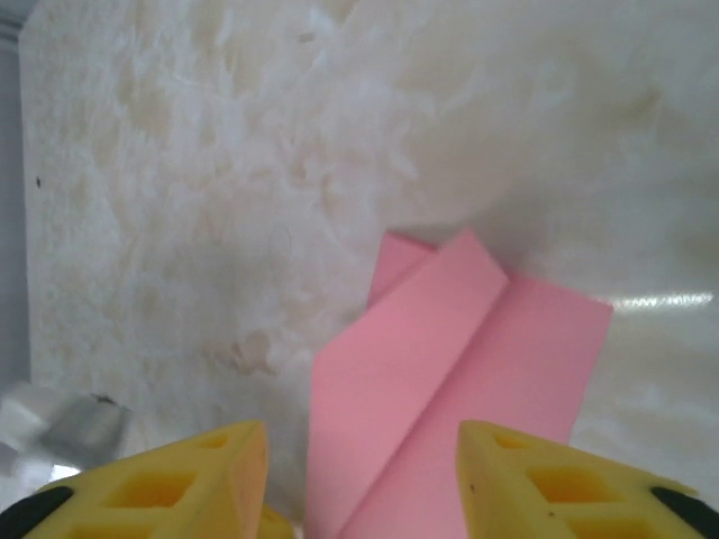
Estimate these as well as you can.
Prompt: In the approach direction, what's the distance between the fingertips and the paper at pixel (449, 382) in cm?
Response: 7.2 cm.

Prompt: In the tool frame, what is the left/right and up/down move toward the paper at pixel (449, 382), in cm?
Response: Right: 3.6 cm, then down: 4.3 cm.

